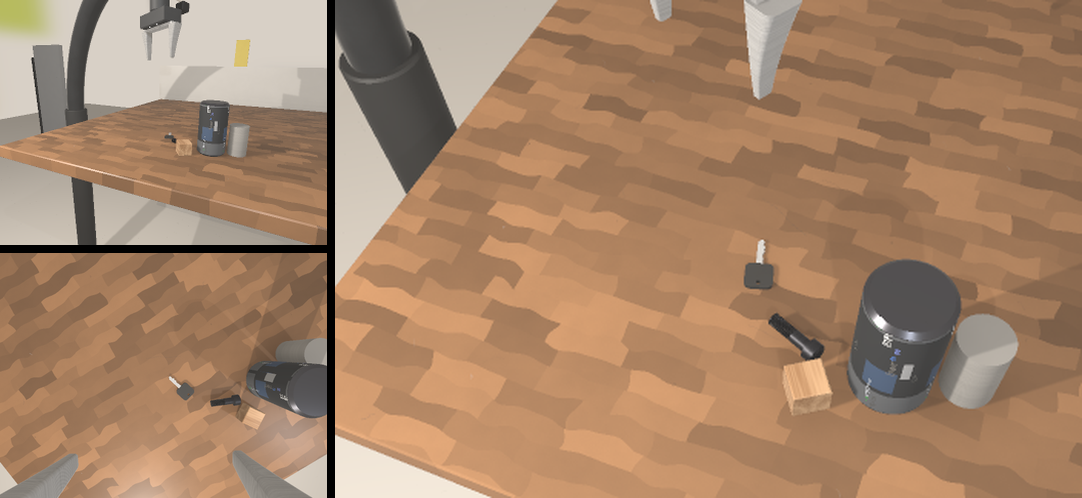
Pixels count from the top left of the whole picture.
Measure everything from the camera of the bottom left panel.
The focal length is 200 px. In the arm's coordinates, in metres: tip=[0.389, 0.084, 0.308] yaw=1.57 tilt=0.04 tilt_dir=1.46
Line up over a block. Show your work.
Block: at (250, 415)
Spot straight below the gripper: (157, 394)
Offset right in the picture ≈ 0.154 m
Offset up in the picture ≈ -0.036 m
Picture right, in the arm's axes = (cos(yaw), sin(yaw)) = (cos(1.57), sin(1.57)) = (0.001, 1.000)
Picture up, in the arm's axes = (-sin(yaw), cos(yaw)) = (-1.000, 0.001)
Move = offset right * picture right + offset up * picture up = 0.154 * (0.001, 1.000) + (-0.036) * (-1.000, 0.001) = (0.036, 0.154) m
Target = tip + move = (0.389, 0.084) + (0.036, 0.154) = (0.425, 0.238) m
Distance to move = sqrt(0.036^2 + 0.154^2) = 0.158 m
Lined up to begin with (within 0.02 m)? 0.158 >= 0.02, so no
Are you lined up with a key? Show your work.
Key: at (183, 389)
Spot straight below the gripper: (157, 394)
Offset right in the picture ≈ 0.045 m
Offset up in the picture ≈ 0.007 m
Picture right, in the arm's axes = (cos(yaw), sin(yaw)) = (cos(1.57), sin(1.57)) = (0.001, 1.000)
Picture up, in the arm's axes = (-sin(yaw), cos(yaw)) = (-1.000, 0.001)
Move = offset right * picture right + offset up * picture up = 0.045 * (0.001, 1.000) + 0.007 * (-1.000, 0.001) = (-0.007, 0.045) m
Target = tip + move = (0.389, 0.084) + (-0.007, 0.045) = (0.382, 0.129) m
Distance to move = sqrt((-0.007)^2 + 0.045^2) = 0.046 m
Lined up (within 0.02 m)? 0.046 >= 0.02, so no
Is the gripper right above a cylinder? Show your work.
Cylinder: at (303, 351)
Spot straight below the gripper: (157, 394)
Offset right in the picture ≈ 0.210 m
Offset up in the picture ≈ 0.069 m
Picture right, in the arm's axes = (cos(yaw), sin(yaw)) = (cos(1.57), sin(1.57)) = (0.001, 1.000)
Picture up, in the arm's axes = (-sin(yaw), cos(yaw)) = (-1.000, 0.001)
Move = offset right * picture right + offset up * picture up = 0.210 * (0.001, 1.000) + 0.069 * (-1.000, 0.001) = (-0.069, 0.210) m
Target = tip + move = (0.389, 0.084) + (-0.069, 0.210) = (0.320, 0.294) m
Distance to move = sqrt((-0.069)^2 + 0.210^2) = 0.221 m
Lined up (within 0.02 m)? 0.221 >= 0.02, so no
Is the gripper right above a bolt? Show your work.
Bolt: at (227, 401)
Spot straight below the gripper: (157, 394)
Offset right in the picture ≈ 0.120 m
Offset up in the picture ≈ -0.013 m
Picture right, in the arm's axes = (cos(yaw), sin(yaw)) = (cos(1.57), sin(1.57)) = (0.001, 1.000)
Picture up, in the arm's axes = (-sin(yaw), cos(yaw)) = (-1.000, 0.001)
Move = offset right * picture right + offset up * picture up = 0.120 * (0.001, 1.000) + (-0.013) * (-1.000, 0.001) = (0.013, 0.120) m
Target = tip + move = (0.389, 0.084) + (0.013, 0.120) = (0.402, 0.204) m
Distance to move = sqrt(0.013^2 + 0.120^2) = 0.121 m
Lined up (within 0.02 m)? 0.121 >= 0.02, so no
